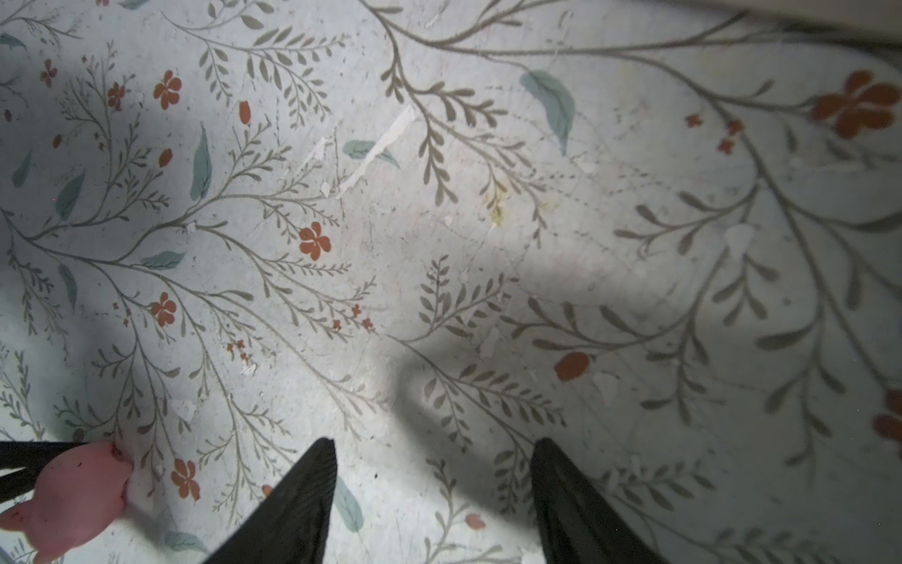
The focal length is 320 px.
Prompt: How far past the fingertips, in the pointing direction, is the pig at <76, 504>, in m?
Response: Approx. 0.021m.

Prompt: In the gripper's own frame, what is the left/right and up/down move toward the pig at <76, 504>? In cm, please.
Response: Left by 15.5cm and down by 5.9cm.

